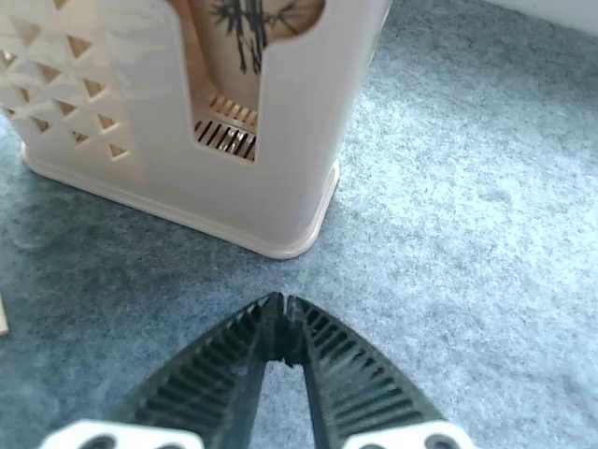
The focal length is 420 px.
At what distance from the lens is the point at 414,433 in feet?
0.248

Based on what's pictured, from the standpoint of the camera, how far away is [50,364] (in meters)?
0.149

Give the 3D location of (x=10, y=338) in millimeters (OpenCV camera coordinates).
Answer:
(-108, 41, 151)

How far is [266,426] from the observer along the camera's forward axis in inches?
5.90

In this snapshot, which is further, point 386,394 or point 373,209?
point 373,209

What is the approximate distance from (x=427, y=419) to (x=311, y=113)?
0.265 feet

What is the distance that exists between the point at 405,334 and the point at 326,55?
120 mm

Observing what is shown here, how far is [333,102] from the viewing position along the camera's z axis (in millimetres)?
115

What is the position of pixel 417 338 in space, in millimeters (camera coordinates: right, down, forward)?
(45, 47, 177)

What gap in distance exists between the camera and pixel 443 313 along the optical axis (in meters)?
0.185

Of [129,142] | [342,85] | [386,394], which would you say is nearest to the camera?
[386,394]

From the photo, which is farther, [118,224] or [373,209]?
[373,209]

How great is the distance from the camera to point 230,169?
148 mm

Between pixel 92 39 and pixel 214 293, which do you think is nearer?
pixel 92 39

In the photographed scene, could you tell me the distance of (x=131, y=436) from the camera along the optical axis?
7.0 centimetres

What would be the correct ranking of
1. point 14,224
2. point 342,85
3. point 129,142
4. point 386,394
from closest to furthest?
1. point 386,394
2. point 342,85
3. point 129,142
4. point 14,224

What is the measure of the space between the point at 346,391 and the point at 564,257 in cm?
17.5

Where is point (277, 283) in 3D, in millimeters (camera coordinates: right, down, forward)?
(-14, 25, 180)

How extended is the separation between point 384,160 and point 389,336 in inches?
3.87

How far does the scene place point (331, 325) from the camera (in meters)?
0.114

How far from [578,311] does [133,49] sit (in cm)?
21.2

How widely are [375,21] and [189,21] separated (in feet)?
0.162

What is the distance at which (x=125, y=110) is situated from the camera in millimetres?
140
